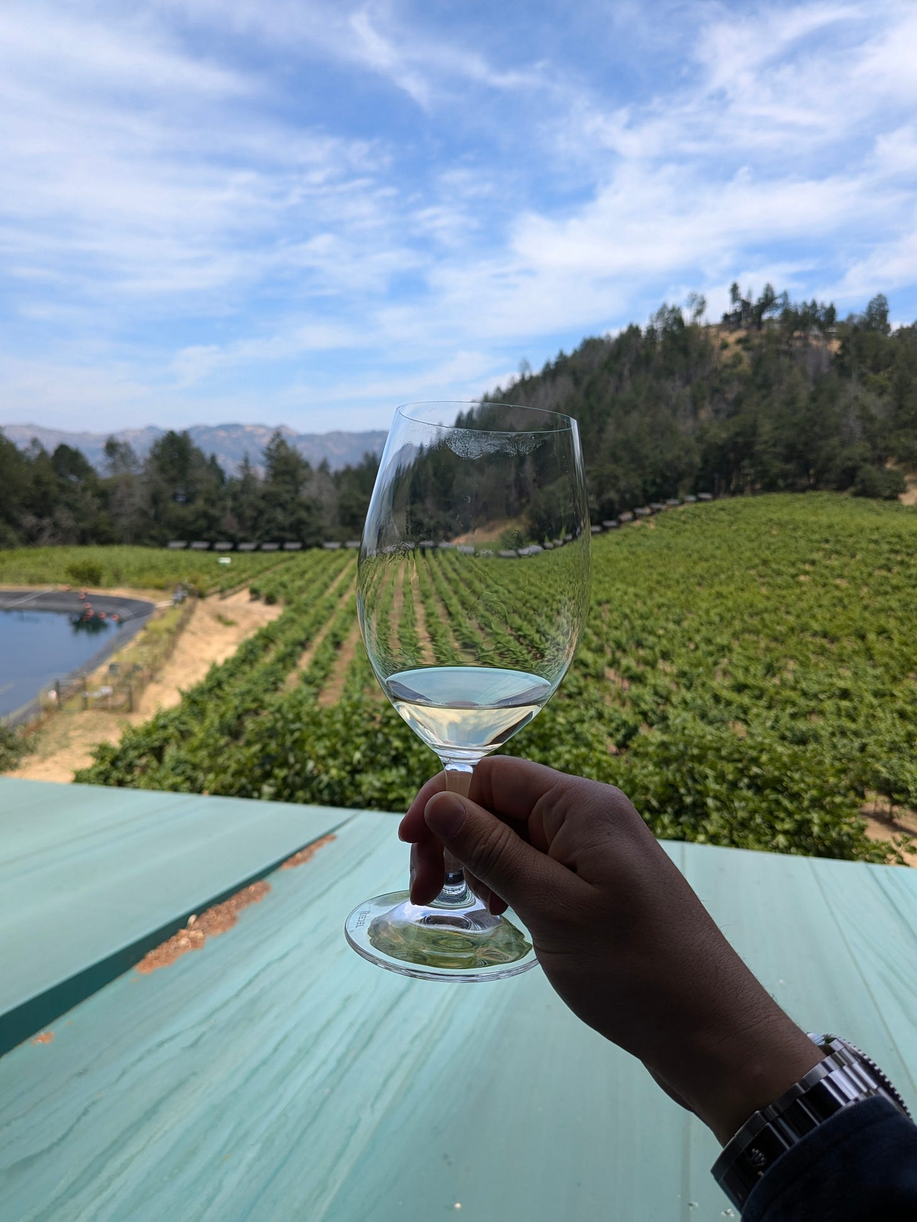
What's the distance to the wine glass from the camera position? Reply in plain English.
Maybe 35.8 cm.
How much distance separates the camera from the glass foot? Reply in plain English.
Estimated at 37.0 cm.
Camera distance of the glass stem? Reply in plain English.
Around 39.3 cm.
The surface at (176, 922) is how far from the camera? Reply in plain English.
Its depth is about 48.8 cm.
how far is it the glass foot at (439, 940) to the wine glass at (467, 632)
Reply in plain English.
Around 11.9 cm.
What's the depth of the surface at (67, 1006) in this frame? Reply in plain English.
It's roughly 41.8 cm from the lens.
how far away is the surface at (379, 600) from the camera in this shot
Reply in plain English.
Looks like 35.7 cm.
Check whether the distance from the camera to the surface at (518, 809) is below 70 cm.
Yes
